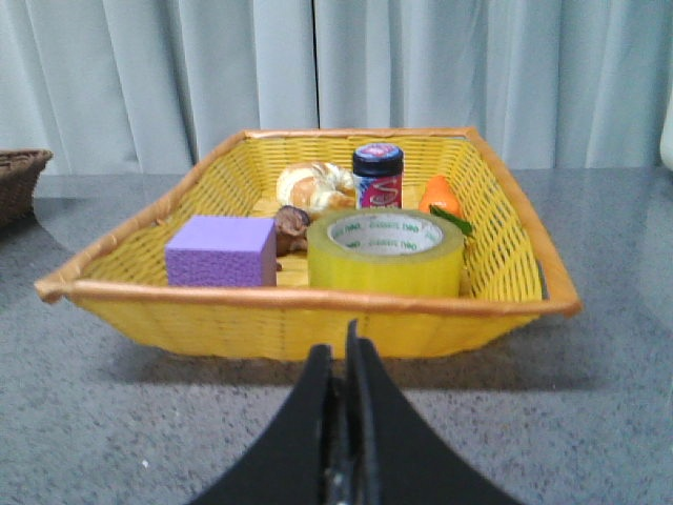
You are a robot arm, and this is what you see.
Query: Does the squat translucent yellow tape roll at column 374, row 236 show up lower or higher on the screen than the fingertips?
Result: higher
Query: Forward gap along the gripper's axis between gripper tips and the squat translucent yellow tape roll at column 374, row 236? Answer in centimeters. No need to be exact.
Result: 29 centimeters
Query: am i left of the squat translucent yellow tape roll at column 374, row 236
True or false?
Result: true
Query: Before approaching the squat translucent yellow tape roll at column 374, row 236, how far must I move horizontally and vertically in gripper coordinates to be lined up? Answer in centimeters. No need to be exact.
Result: right 3 centimeters / down 7 centimeters
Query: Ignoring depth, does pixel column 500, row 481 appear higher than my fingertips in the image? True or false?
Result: false
